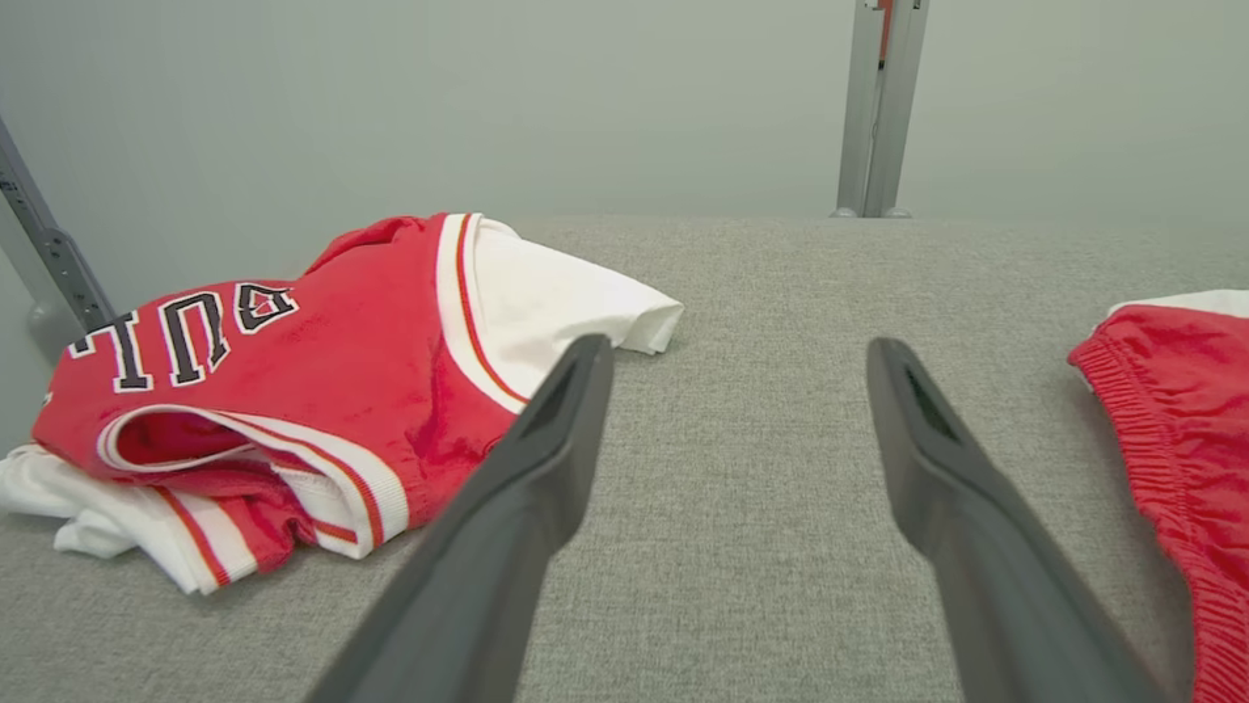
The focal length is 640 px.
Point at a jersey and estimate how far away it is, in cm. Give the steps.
Position in the image: (300, 395)
Edge pixels: (18, 512), (656, 290)
Size in pixels = sqrt((656 - 18)^2 + (512 - 290)^2) = 676 px
Physical size ≈ 26.2 cm
Depth = focal length * physical size / size in pixels = 640 * 26.2 / 676 = 24.8 cm
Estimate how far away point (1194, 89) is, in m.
0.71
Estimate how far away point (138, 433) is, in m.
0.20
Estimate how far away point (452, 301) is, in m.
0.30
